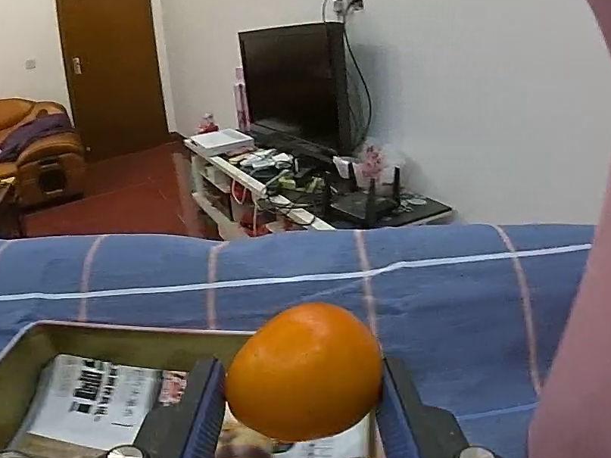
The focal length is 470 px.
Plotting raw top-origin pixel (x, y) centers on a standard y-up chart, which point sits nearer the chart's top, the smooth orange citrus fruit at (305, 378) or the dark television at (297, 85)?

the smooth orange citrus fruit

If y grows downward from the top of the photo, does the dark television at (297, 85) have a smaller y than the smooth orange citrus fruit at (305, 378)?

yes

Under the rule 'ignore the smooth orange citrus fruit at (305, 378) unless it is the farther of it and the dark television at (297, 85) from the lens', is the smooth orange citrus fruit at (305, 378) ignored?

yes

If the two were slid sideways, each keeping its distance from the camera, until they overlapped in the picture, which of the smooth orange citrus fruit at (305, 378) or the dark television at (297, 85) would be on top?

the smooth orange citrus fruit

